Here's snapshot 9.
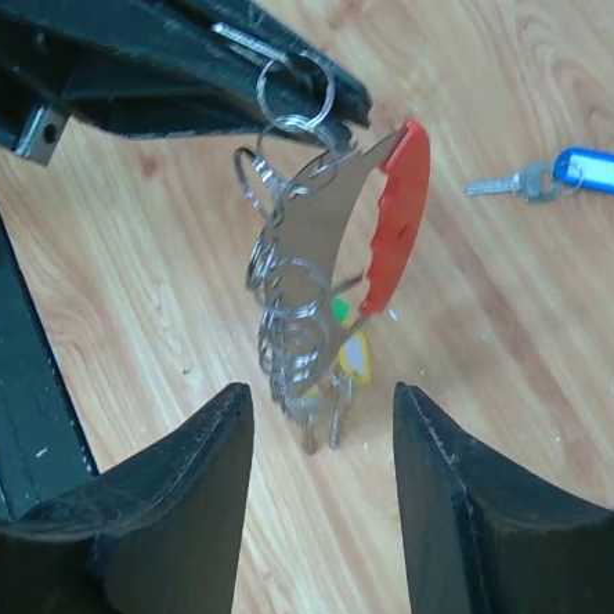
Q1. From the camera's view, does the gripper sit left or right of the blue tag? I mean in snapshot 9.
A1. left

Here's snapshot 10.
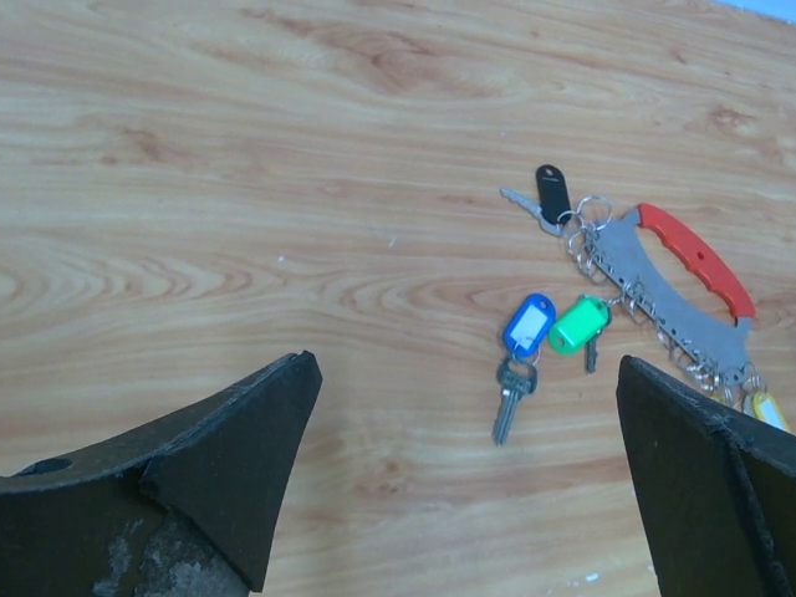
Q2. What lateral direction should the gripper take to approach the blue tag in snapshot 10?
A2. right

